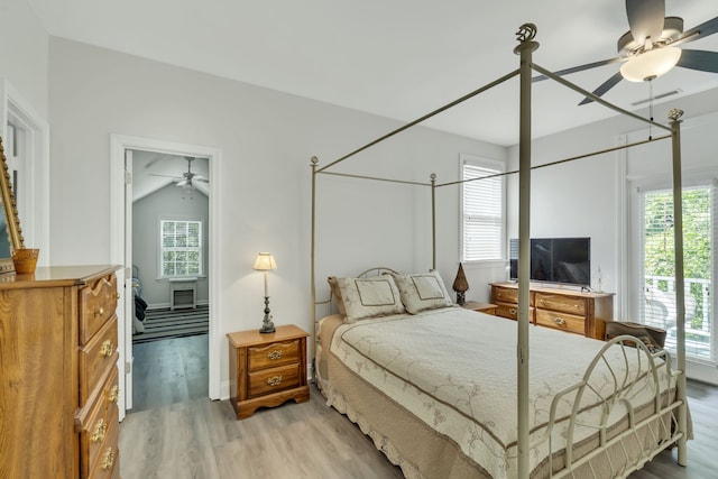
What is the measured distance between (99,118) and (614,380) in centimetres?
378

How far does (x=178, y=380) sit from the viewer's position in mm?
3346

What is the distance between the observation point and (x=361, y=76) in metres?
2.98

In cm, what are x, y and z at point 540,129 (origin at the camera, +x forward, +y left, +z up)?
(437, -237, 144)

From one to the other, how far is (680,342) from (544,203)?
2786 mm

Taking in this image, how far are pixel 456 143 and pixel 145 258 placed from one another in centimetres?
629

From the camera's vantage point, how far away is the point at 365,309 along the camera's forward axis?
3027 mm

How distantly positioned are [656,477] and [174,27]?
4.18 meters

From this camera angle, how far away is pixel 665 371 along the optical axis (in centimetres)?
202

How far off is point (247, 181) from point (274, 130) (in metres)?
0.58

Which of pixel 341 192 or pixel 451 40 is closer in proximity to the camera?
pixel 451 40

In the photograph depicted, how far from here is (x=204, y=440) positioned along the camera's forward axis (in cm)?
238

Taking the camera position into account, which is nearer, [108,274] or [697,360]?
[108,274]

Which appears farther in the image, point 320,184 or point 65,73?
point 320,184

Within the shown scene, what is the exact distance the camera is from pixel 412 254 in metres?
4.14

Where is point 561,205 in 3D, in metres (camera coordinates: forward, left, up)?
(4.40, -2.66, 0.44)

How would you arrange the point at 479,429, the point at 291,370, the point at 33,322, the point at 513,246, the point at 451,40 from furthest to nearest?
the point at 513,246 > the point at 291,370 > the point at 451,40 > the point at 479,429 > the point at 33,322

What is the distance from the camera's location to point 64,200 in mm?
2445

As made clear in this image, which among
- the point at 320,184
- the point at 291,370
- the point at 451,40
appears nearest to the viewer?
the point at 451,40

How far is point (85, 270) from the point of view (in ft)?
4.50

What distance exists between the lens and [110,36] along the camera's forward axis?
7.91 ft

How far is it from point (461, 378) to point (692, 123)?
370 centimetres

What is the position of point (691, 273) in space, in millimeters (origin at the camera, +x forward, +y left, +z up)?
(3342, -3322, -336)
